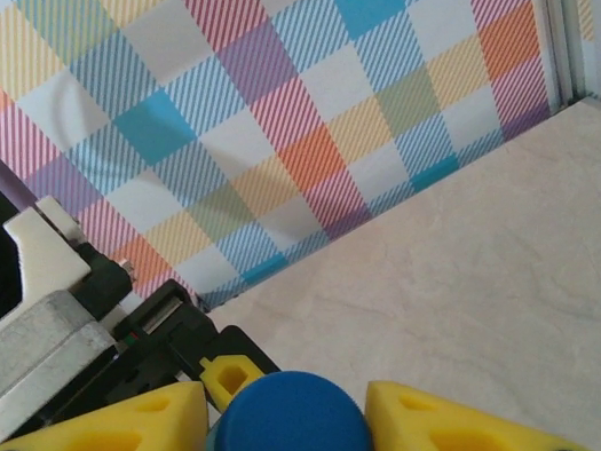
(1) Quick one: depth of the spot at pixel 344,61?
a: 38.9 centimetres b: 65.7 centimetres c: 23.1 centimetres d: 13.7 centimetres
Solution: b
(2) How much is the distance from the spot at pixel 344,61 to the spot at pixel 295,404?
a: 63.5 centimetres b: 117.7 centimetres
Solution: a
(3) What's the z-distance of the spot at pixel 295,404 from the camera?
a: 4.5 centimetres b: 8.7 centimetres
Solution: b
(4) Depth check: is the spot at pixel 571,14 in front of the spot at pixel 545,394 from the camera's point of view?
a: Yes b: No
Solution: b
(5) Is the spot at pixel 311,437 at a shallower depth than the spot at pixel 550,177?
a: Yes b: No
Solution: a
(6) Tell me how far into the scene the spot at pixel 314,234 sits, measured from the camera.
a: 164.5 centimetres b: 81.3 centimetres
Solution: b
